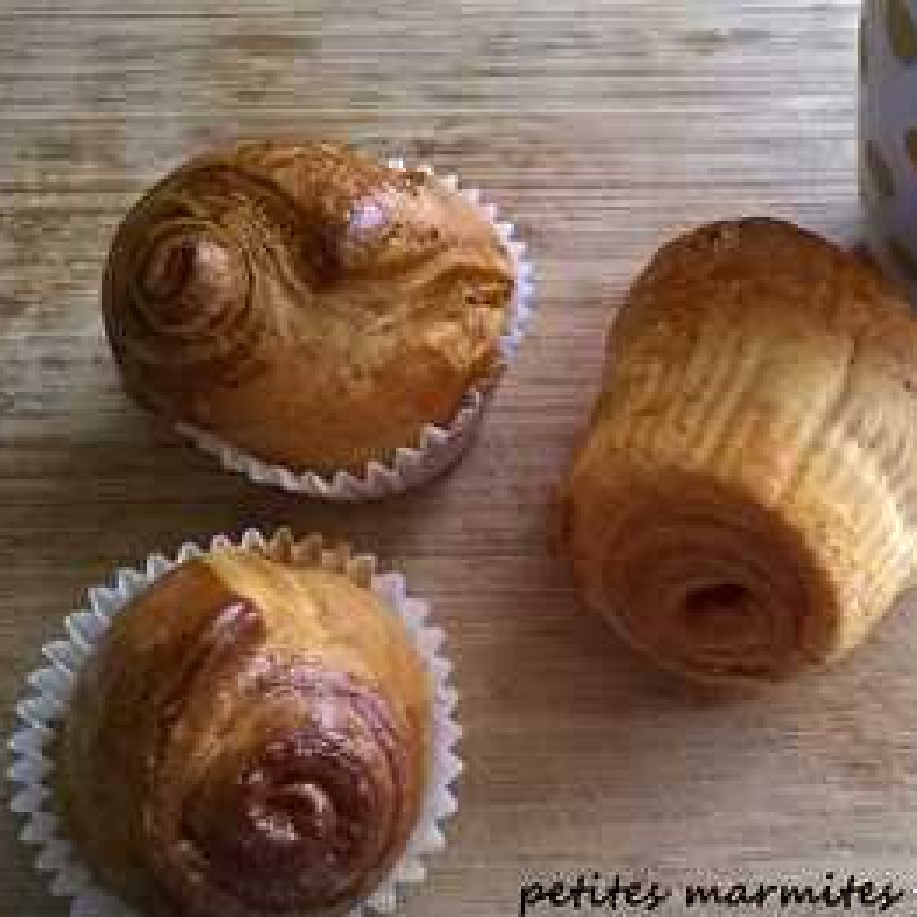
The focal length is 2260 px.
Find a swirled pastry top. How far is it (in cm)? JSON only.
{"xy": [306, 302], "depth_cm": 36.9}
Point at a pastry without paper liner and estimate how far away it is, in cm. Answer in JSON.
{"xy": [761, 456], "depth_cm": 34.1}
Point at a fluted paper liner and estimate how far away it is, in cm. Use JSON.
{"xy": [57, 705], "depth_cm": 37.5}
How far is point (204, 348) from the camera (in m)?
0.363
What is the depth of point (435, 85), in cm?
44.4
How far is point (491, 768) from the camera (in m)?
0.377
